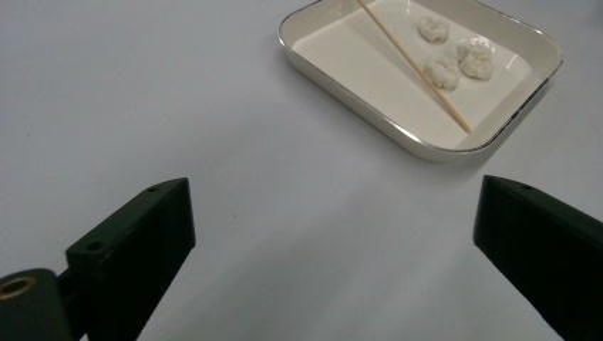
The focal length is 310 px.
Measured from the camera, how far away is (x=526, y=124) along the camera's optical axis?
19.1cm

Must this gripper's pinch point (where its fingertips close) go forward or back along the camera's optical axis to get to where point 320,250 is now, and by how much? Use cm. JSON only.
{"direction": "forward", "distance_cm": 2.6}

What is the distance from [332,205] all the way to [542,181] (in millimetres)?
118

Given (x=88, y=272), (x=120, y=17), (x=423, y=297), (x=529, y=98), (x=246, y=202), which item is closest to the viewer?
(x=88, y=272)

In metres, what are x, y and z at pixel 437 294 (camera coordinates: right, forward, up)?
(0.058, 0.132, -0.053)

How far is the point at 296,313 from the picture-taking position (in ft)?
0.410

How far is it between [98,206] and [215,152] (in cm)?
6.1

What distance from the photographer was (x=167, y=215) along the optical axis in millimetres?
79

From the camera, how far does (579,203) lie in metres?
0.160

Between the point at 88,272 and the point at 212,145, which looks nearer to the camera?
the point at 88,272

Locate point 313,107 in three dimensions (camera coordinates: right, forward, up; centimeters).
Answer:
(0.7, 18.9, 3.9)

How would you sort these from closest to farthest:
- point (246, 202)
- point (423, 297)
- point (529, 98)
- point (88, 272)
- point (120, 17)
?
point (88, 272)
point (423, 297)
point (246, 202)
point (529, 98)
point (120, 17)

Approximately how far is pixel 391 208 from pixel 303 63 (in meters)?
0.100

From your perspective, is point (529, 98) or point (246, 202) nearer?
point (246, 202)

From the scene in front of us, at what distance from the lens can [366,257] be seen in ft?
0.457

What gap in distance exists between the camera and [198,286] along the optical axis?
0.423 feet

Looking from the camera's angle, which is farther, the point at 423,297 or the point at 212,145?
the point at 212,145

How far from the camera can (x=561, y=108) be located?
200 millimetres

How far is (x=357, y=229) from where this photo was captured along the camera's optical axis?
0.146 m

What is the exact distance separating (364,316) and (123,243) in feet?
0.326

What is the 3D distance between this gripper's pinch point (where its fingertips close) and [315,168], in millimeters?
52

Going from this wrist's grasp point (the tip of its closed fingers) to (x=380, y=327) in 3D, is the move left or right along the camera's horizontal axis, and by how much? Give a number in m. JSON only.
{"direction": "right", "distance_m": 0.022}

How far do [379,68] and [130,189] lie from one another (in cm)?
16.9

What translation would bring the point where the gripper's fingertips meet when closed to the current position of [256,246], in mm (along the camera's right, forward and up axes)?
(-30, 26, -27)

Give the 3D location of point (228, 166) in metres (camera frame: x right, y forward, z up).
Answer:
(-0.039, 0.163, 0.002)

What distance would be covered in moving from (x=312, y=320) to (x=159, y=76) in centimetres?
17.2

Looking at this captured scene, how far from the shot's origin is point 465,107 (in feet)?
0.635
